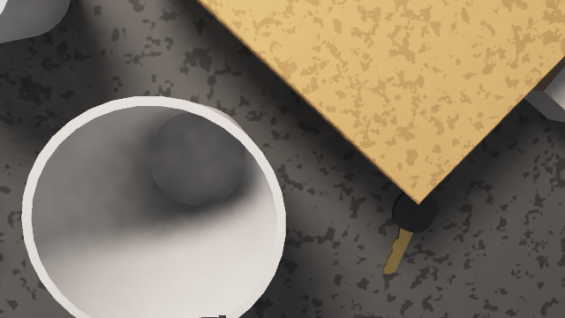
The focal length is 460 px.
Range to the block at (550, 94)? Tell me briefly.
It's 23.6 cm away.

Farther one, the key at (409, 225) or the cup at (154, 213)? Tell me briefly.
The key.

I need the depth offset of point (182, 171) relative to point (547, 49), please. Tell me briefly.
7.2 cm farther.

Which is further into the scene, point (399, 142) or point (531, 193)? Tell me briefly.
It would be point (531, 193).

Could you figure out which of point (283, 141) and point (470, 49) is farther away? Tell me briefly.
Farther: point (283, 141)

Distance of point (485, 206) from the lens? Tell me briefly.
27.7 cm or so.

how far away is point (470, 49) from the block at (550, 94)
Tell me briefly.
Around 8.0 cm, point to point.

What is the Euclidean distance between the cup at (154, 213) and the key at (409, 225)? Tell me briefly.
roughly 14.6 cm

